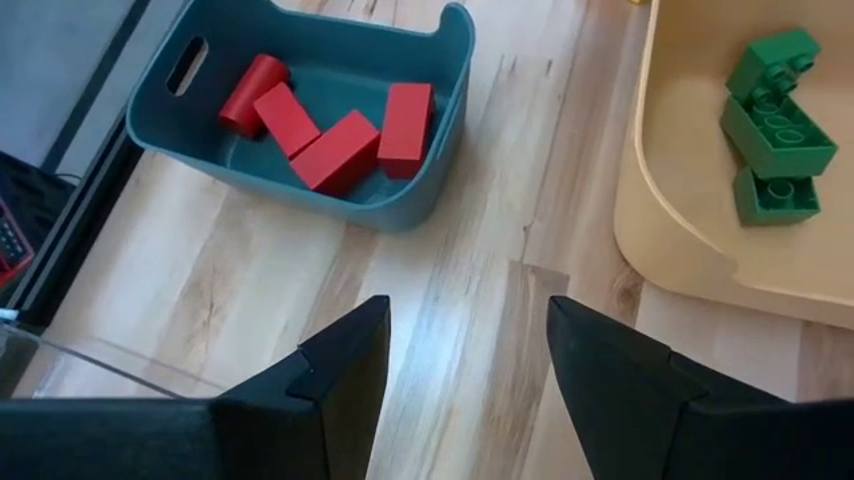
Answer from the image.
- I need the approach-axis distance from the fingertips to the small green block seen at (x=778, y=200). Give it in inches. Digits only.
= 5.7
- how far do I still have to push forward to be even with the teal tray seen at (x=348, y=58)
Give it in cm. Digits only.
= 26.6
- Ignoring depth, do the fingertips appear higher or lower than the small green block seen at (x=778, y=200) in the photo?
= lower
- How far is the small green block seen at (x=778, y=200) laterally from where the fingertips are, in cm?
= right: 19.0
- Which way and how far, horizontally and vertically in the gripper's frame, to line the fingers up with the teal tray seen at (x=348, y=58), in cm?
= left: 7.5, then up: 7.7
